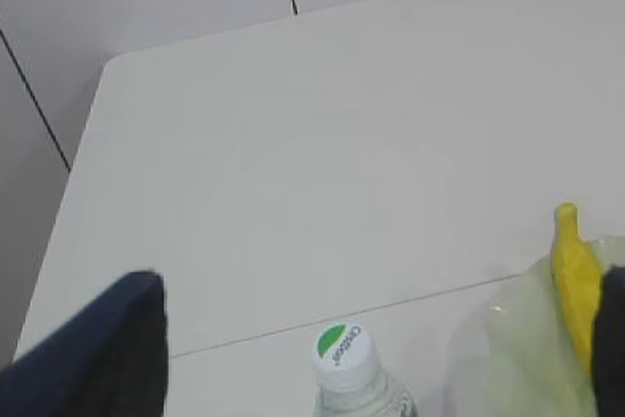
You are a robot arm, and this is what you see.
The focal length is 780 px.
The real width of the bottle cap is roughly 3.1cm.
